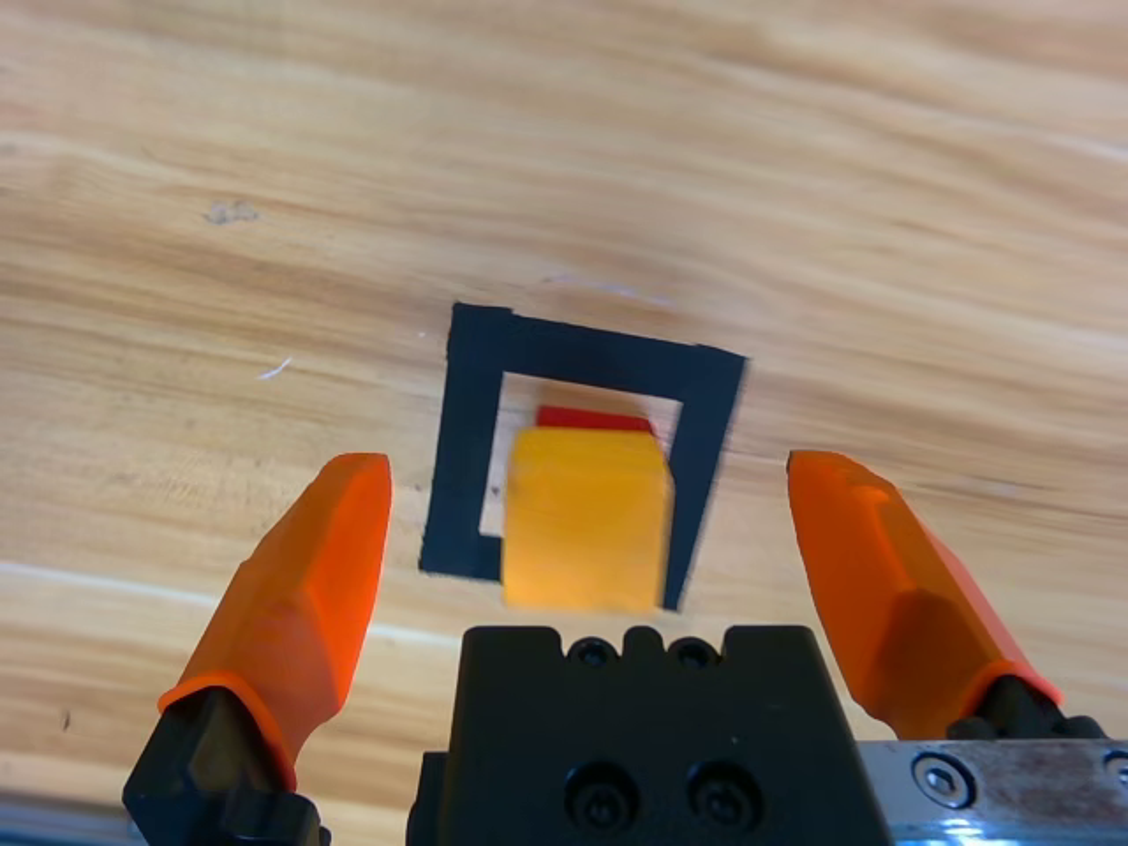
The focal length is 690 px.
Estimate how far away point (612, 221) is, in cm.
22.5
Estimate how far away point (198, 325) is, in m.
0.236
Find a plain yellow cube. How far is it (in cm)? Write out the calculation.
Pixel: (589, 492)
Edge pixels: (506, 516), (668, 525)
Apparent size = √((668 − 506)² + (525 − 516)²) = 162 px
Real size ≈ 4.0 cm
Depth = focal length × real size ÷ apparent size = 690 × 4.0 ÷ 162 = 17.0 cm
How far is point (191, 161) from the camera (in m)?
0.220
